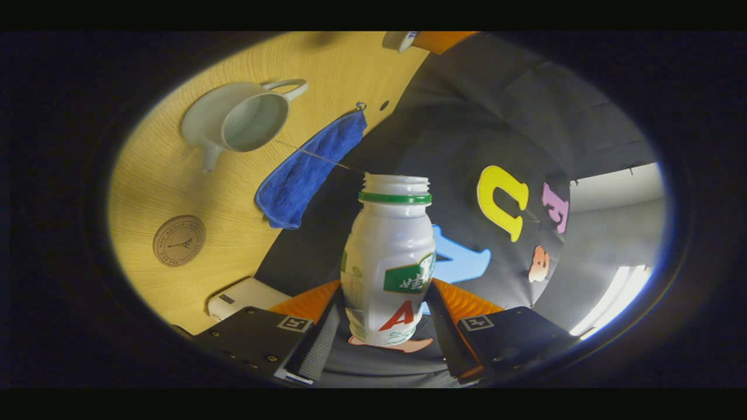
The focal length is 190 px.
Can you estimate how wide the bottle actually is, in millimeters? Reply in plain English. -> I'd estimate 54 mm.
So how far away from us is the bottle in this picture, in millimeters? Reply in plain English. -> The bottle sits about 97 mm away.
